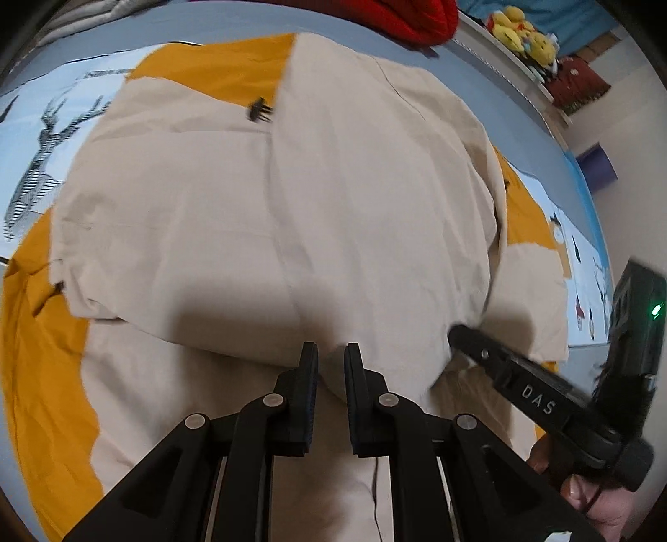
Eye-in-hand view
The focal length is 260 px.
Where along the depth axis is the spot at (222, 209), counting from the camera? 5.5 inches
Depth reading at the folded garment at (266, 217)? 5.8 inches
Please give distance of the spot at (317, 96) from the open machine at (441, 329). I don't see the open machine anywhere in the frame.
